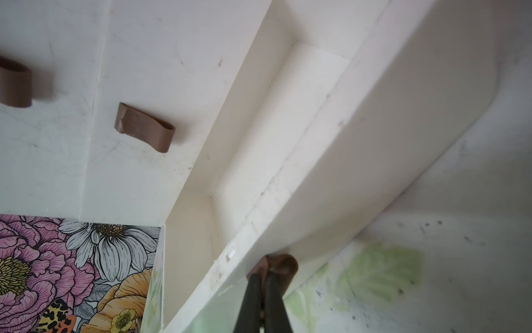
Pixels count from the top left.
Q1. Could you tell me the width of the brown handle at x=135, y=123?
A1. Approx. 0.7 inches.

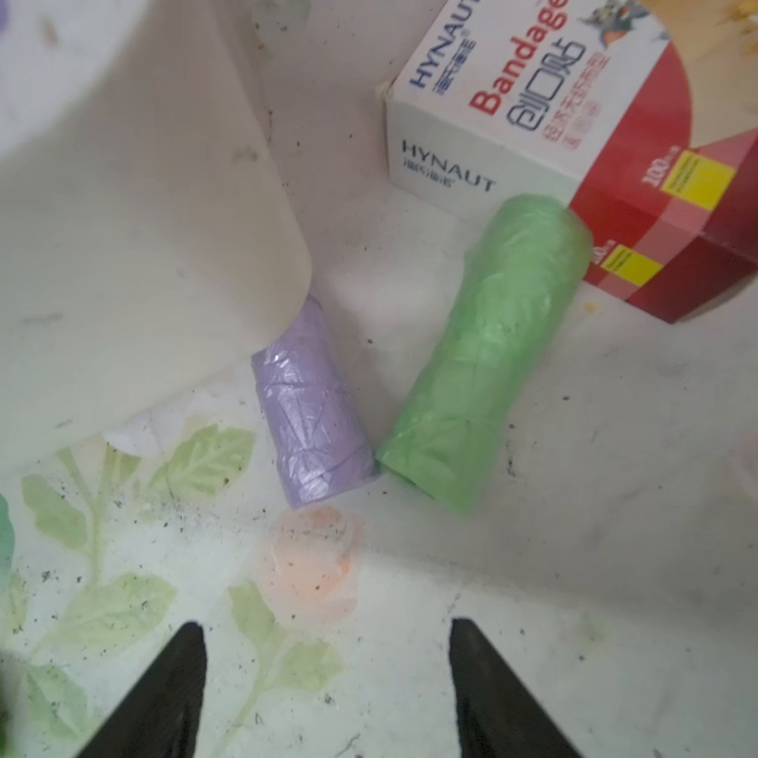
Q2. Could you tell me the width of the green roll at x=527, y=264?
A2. Approx. 1.2 inches.

